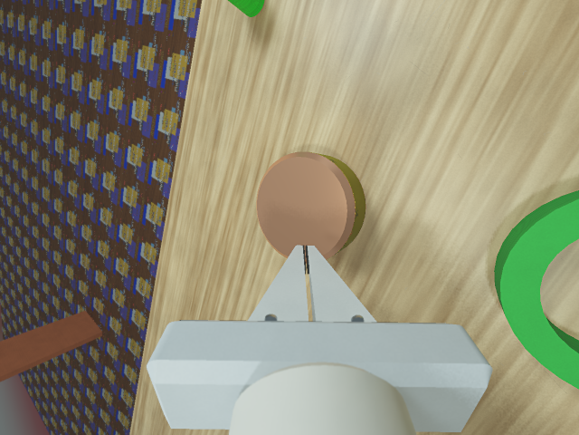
TCP correction for the can near (310, 204): 0.005 metres to the right, 0.019 metres up
sensor-to-can near (310, 204) distance: 0.189 metres
the surface at (432, 17) sideways correction: 0.081 metres to the right
the surface at (352, 223) forward distance from tips along the gripper's axis: 0.013 metres
the surface at (439, 92) horizontal side vs hand: right
the surface at (352, 223) vertical misalignment, end effector frame: 0.011 metres up
hand lateral shift for the surface at (352, 223): 0.033 metres to the right
